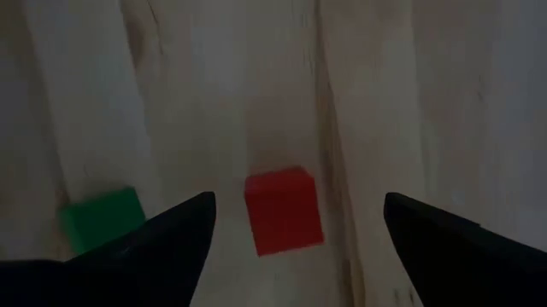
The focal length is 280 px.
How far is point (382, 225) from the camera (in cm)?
15.2
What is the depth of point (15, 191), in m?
0.138
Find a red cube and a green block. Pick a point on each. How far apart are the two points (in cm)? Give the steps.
Red cube: at (282, 210), depth ≈ 11.5 cm
Green block: at (101, 218), depth ≈ 13.3 cm
Gap across the image ≈ 8.8 cm
Depth gap = 13.3 - 11.5 = 1.8 cm
Distance = √(gap across the image² + depth gap²) = √(8.8² + 1.8²) = 9.0 cm
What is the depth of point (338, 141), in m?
0.144
